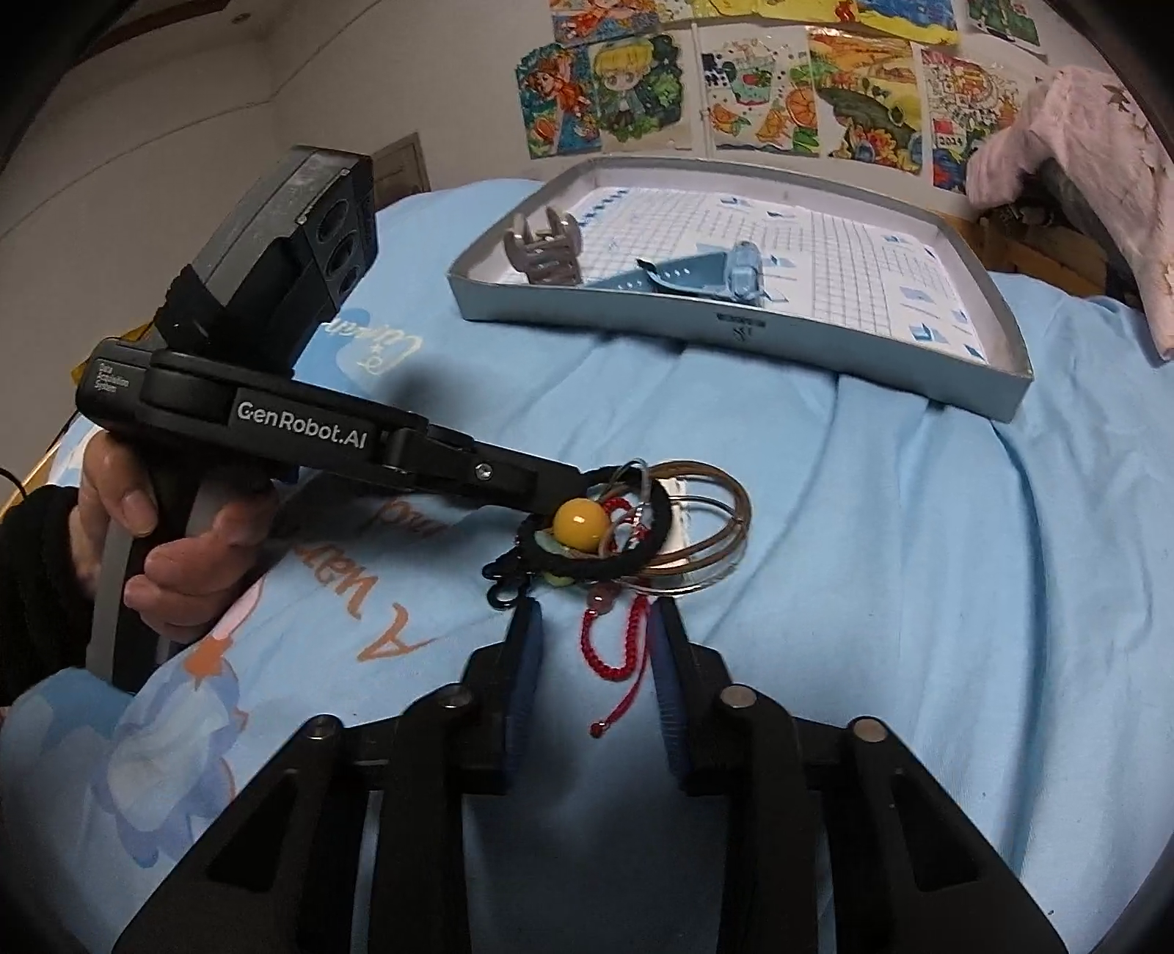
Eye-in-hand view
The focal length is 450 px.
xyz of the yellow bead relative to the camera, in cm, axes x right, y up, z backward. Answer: (-0.3, -0.8, -13.2)
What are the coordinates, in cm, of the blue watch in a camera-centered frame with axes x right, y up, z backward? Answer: (6.4, 12.3, -22.7)
